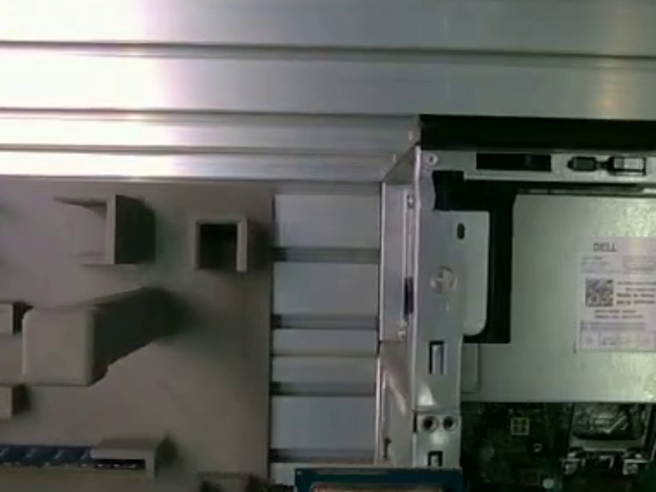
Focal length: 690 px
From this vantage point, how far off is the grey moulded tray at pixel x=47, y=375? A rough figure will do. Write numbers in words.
Twenty-six centimetres.
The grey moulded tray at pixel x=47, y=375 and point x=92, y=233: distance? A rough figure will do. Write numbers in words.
Fifteen centimetres.
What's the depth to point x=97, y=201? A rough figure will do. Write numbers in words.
Thirty-six centimetres.
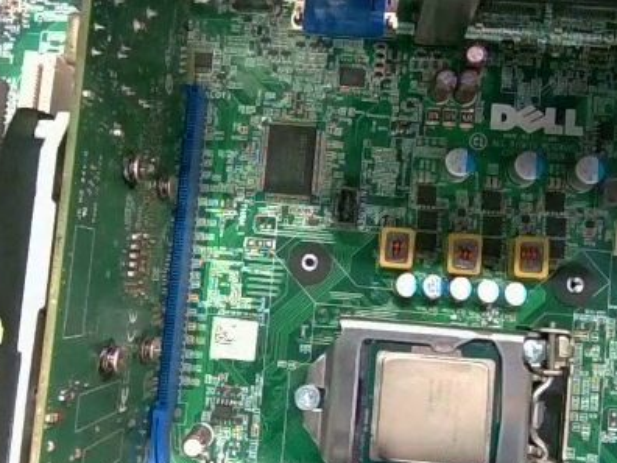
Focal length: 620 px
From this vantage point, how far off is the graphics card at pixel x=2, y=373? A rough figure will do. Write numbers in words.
Eleven centimetres.
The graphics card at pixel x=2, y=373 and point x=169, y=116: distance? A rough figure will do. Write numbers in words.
Eight centimetres.
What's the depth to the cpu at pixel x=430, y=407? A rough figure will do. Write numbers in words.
Seventeen centimetres.
